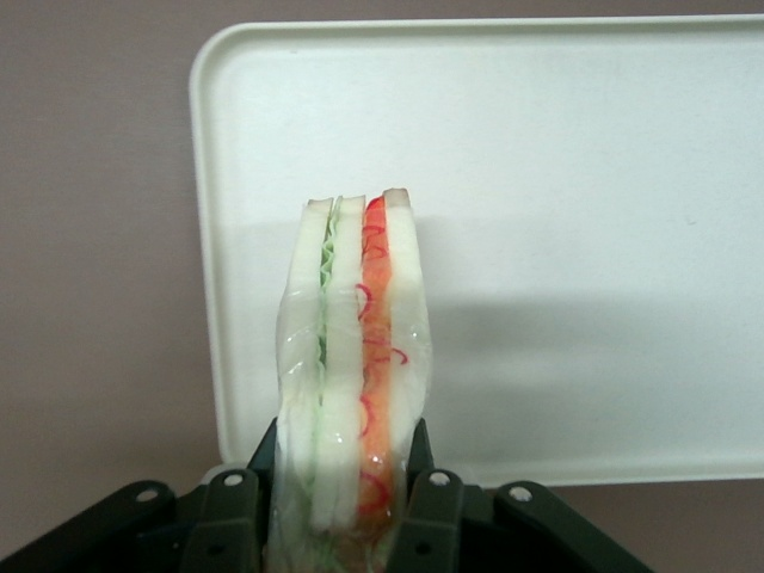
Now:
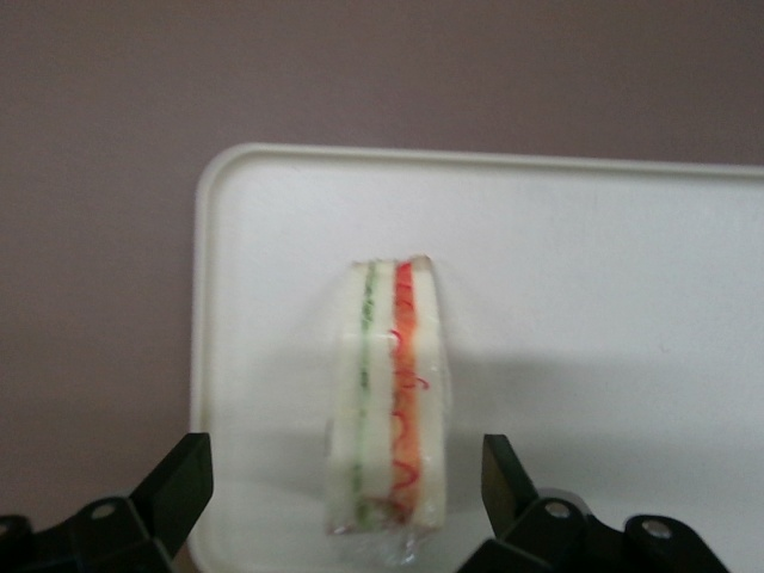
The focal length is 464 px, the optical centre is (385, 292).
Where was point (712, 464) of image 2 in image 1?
[733, 332]
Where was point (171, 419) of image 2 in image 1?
[190, 329]
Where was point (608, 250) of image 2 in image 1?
[631, 119]
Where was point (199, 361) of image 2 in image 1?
[213, 266]
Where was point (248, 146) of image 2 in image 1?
[242, 26]
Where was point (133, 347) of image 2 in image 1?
[141, 259]
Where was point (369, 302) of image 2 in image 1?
moved
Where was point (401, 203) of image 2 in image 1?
[412, 82]
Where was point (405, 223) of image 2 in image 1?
[417, 104]
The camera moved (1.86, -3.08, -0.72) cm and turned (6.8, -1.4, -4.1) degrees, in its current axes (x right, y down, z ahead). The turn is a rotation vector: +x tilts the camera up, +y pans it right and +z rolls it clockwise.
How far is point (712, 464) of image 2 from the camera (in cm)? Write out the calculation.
Same point in image 1: (733, 332)
Lens distortion: small
With the camera's turn undone = (733, 332) rotated by (-6.8, 1.4, 4.1) degrees = (753, 416)
Parallax in y = 416 - 464 = -48 px
Pixels from centre = 416 - 292 = 124 px
Depth = (focal length × move down - pixels from centre × move ahead) / parallax = (464 × (-3.08) - 124 × (-0.72)) / (-48) = (-1429.12 - (-89.28)) / (-48) = -1339.84 / (-48) = 27.9 cm
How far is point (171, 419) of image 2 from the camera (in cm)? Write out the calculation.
Same point in image 1: (190, 329)
Lens distortion: small
With the camera's turn undone = (190, 329) rotated by (-6.8, 1.4, 4.1) degrees = (196, 371)
Parallax in y = 371 - 419 = -48 px
Pixels from centre = 371 - 292 = 79 px
Depth = (focal length × move down - pixels from centre × move ahead) / parallax = (464 × (-3.08) - 79 × (-0.72)) / (-48) = (-1429.12 - (-56.88)) / (-48) = -1372.24 / (-48) = 28.6 cm
